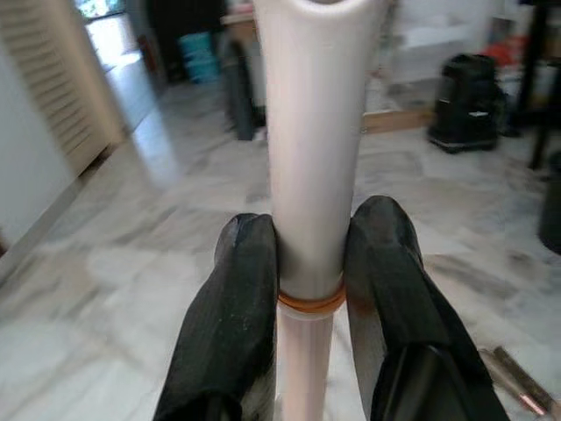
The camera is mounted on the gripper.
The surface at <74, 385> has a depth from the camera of 37 inches.
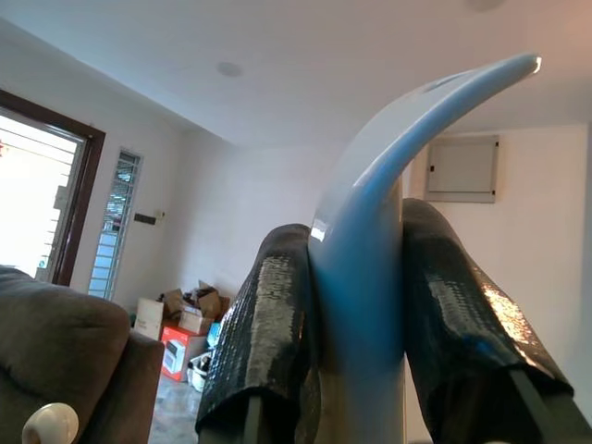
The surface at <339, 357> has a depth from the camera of 3 inches.
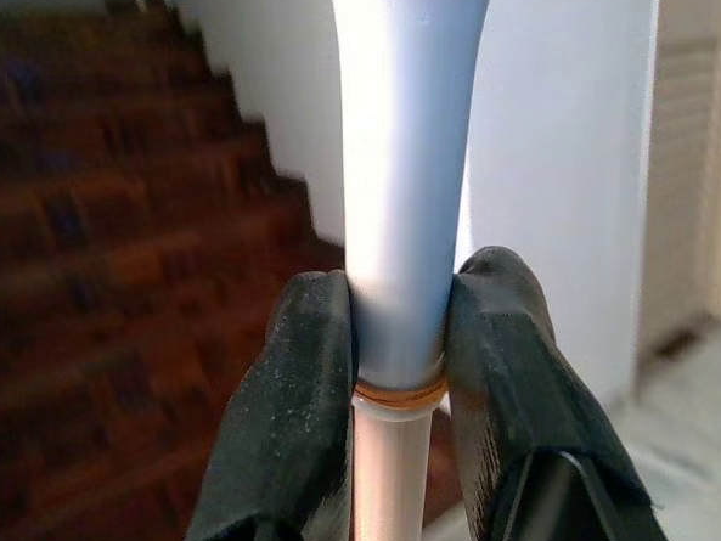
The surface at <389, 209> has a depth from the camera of 3 inches.
